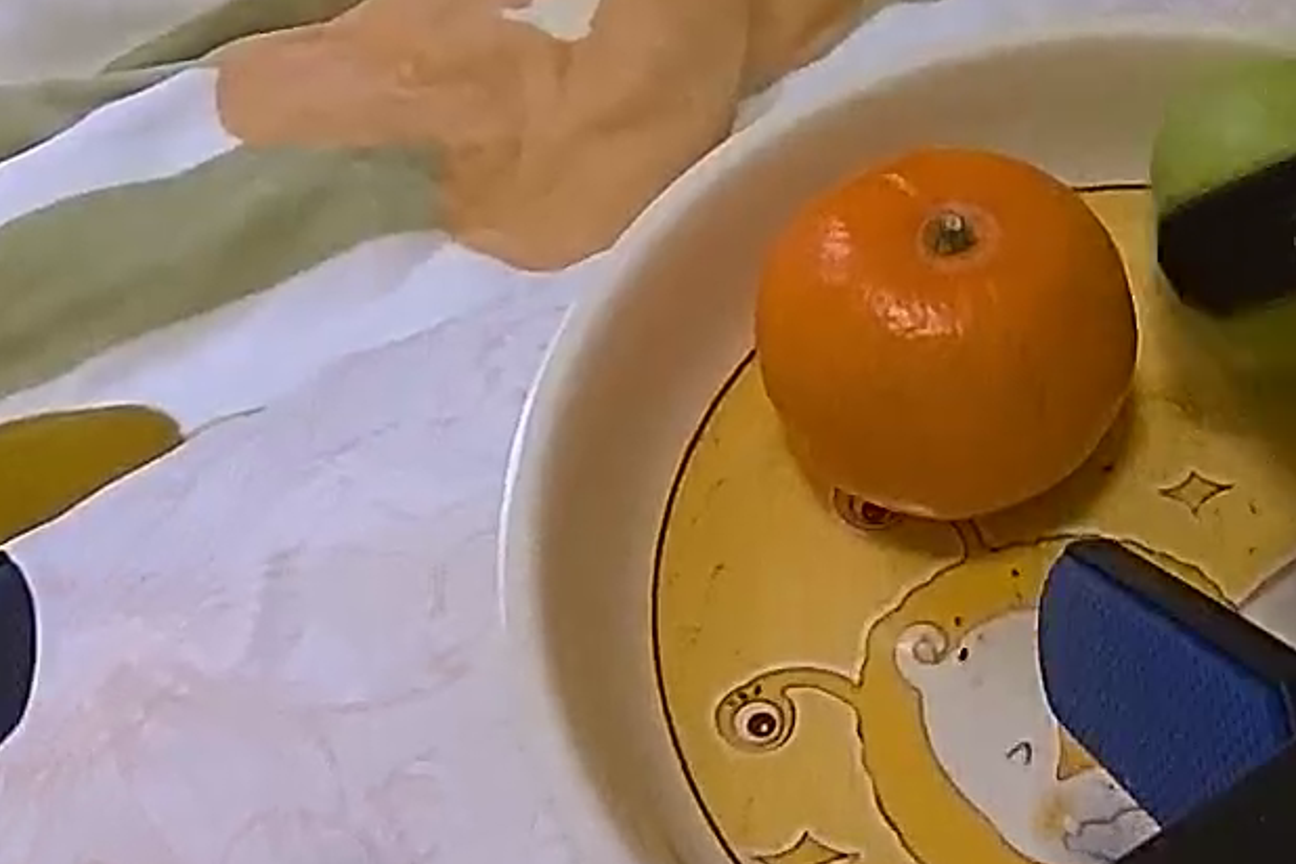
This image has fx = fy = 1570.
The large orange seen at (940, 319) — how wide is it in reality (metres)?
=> I'd put it at 0.058 m.
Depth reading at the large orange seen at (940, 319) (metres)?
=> Estimated at 0.220 m.
